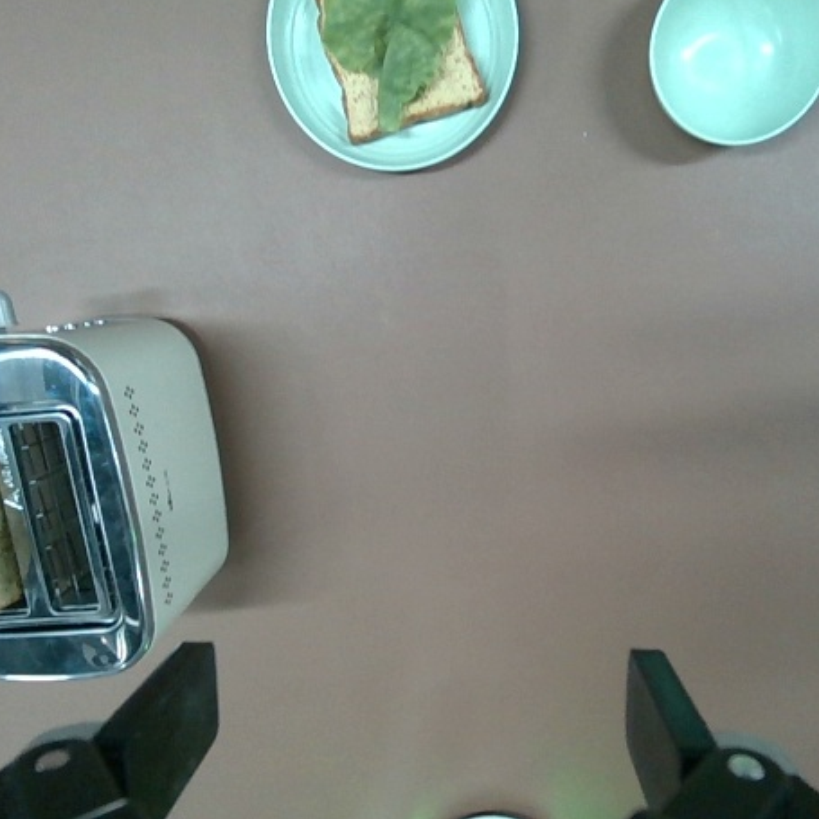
Query: What translation, sideways and vertical only, points the jaws at the toaster located at [90, 416] in cm?
Result: left 23.8 centimeters, then up 4.1 centimeters
Query: fingertips to the toaster located at [90, 416], forward component along the gripper's pointing direction only in cm?
Result: ~29.8 centimeters
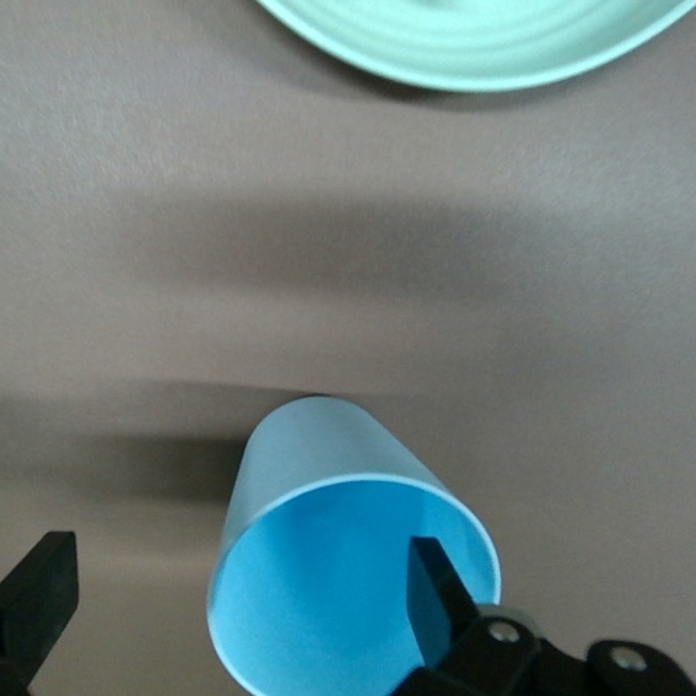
Query: What translation, sideways and vertical only, points the jaws at the green plate located at [442, 44] in cm?
Result: right 6.2 centimeters, then up 15.9 centimeters
Query: fingertips to the blue cup located at [329, 503], forward component along the gripper's pointing direction only in cm?
Result: ~6.3 centimeters
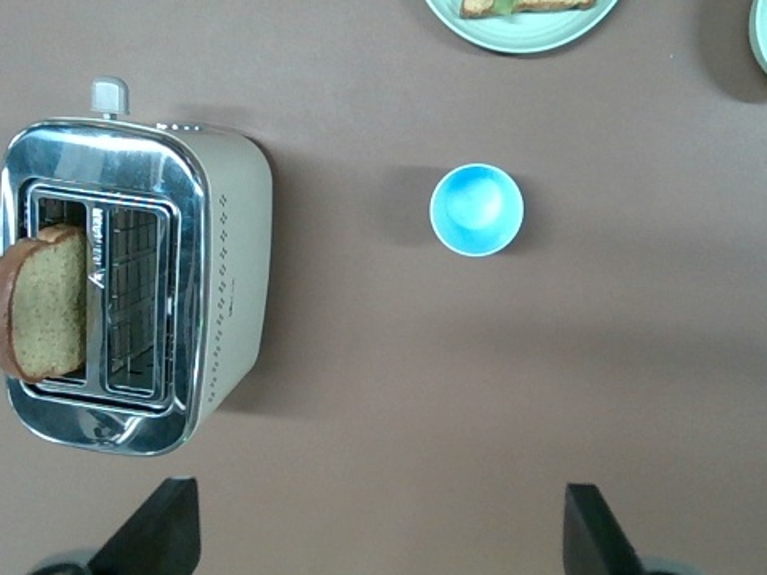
Query: What translation, sideways and vertical only, points the jaws at the toaster located at [168, 199] in cm?
Result: left 16.5 centimeters, then up 9.6 centimeters
Query: fingertips to the blue cup located at [477, 202], forward component along the gripper's pointing direction only in cm?
Result: ~41.8 centimeters
